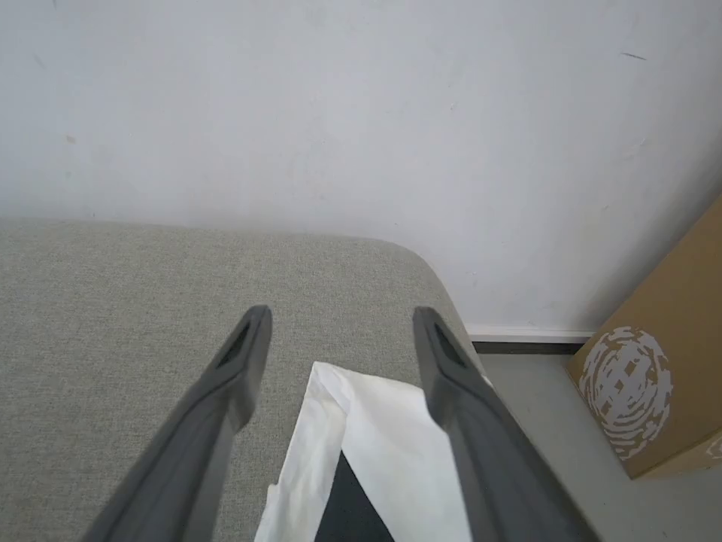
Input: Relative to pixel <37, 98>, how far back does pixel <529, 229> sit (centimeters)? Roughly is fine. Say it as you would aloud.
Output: Twenty-one centimetres.
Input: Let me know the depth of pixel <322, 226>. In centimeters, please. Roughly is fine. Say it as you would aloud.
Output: Fifty-seven centimetres.
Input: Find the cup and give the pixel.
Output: No cup in this image.
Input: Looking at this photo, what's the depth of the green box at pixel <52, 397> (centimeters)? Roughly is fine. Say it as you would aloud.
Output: Not in the image.
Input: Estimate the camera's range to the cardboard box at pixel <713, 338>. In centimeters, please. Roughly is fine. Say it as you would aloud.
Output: Fifty-four centimetres.
